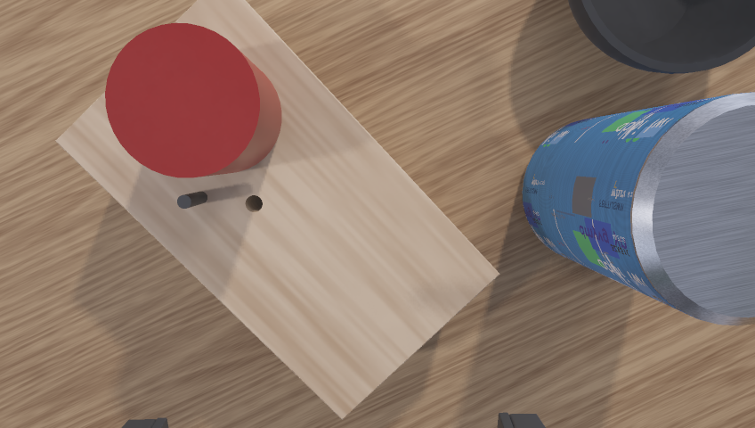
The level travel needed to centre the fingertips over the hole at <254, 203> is 2 inches.
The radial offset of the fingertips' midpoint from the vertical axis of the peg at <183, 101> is 4 inches.
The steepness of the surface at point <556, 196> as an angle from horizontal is 90 degrees.
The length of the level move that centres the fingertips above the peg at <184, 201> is 3 inches.
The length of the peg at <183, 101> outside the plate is 2 inches.
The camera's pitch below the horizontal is 83 degrees.
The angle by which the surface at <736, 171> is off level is 0 degrees.
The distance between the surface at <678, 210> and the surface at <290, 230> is 5 inches.
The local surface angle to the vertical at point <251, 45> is 90 degrees.
